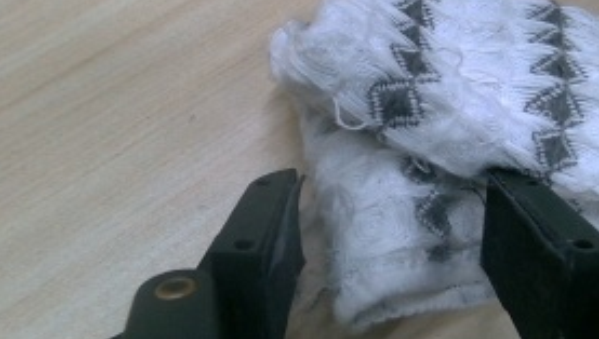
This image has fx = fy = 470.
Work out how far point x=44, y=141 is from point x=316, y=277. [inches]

3.2 in

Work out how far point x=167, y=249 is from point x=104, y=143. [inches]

1.3 in

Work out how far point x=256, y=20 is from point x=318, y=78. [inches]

2.3 in

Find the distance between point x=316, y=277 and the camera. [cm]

10.1 cm

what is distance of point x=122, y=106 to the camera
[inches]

5.2 in

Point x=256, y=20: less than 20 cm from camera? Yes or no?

yes

